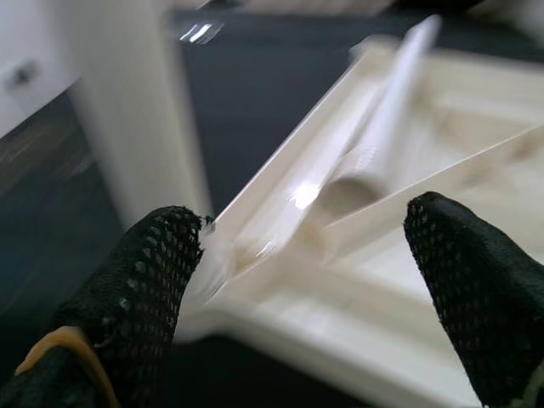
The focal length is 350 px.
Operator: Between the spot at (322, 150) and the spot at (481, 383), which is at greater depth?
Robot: spot at (322, 150)
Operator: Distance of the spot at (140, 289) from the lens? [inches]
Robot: 3
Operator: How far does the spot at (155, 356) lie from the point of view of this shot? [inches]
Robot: 3
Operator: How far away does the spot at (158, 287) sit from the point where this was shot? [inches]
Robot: 3
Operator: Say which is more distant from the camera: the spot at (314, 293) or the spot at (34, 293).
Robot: spot at (34, 293)
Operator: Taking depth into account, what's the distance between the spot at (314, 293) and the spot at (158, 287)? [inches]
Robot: 6
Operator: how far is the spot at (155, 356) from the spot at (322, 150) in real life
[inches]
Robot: 11
